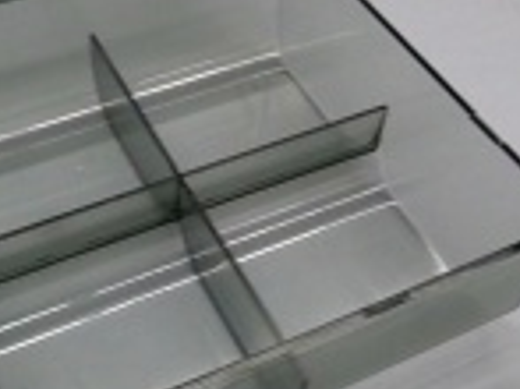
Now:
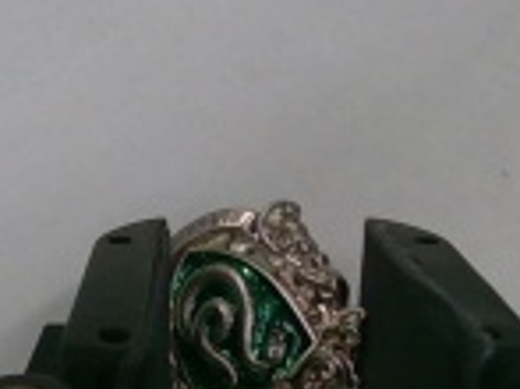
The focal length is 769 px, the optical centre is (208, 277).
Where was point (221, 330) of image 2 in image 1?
out of view
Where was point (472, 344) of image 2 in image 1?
on the gripper
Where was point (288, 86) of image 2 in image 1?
out of view
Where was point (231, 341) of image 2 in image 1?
out of view
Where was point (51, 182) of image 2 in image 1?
out of view
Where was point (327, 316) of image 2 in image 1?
out of view
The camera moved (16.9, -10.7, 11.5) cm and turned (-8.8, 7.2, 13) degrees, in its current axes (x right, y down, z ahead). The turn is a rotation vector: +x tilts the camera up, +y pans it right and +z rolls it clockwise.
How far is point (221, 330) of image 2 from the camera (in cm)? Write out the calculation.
Match in image 1: out of view, so can't triangulate
Depth ≈ 9.5 cm
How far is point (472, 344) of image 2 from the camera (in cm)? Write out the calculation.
Match in image 1: it moves with the camera, so can't triangulate
Depth ≈ 7.5 cm
